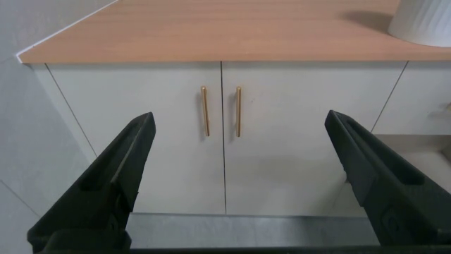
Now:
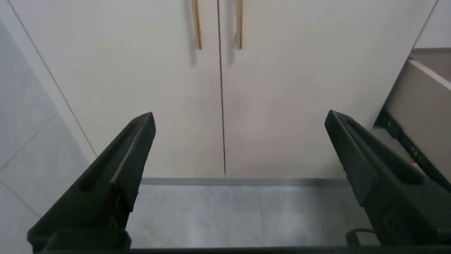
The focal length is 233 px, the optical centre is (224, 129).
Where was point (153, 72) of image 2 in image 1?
[170, 145]
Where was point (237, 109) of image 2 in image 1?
[236, 168]
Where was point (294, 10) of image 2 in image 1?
[280, 111]
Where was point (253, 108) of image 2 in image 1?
[249, 168]
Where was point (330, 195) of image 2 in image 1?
[314, 227]
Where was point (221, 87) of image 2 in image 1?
[223, 155]
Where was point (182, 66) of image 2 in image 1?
[193, 142]
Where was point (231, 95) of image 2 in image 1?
[231, 160]
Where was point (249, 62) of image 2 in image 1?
[245, 140]
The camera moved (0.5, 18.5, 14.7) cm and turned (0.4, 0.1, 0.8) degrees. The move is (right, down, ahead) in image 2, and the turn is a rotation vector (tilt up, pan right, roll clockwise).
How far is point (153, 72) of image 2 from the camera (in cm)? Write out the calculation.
In image 1: (170, 145)
Lens distortion: small
Corrected for the turn = (170, 145) rotated by (-0.4, -0.1, -0.8) degrees = (170, 147)
Shift in y = 147 - 72 = 75 px
Pixels from centre = 147 - 129 = 18 px
Depth = (focal length * move down - pixels from centre * move ahead) / shift = (233 * 18.5 - 18 * 14.7) / 75 = (4310.5 - 264.6) / 75 = 4045.9 / 75 = 53.9 cm
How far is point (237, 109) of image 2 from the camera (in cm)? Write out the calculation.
In image 1: (236, 168)
Lens distortion: small
Corrected for the turn = (236, 168) rotated by (-0.4, -0.1, -0.8) degrees = (236, 170)
Shift in y = 170 - 109 = 61 px
Pixels from centre = 170 - 129 = 41 px
Depth = (focal length * move down - pixels from centre * move ahead) / shift = (233 * 18.5 - 41 * 14.7) / 61 = (4310.5 - 602.7) / 61 = 3707.8 / 61 = 60.8 cm
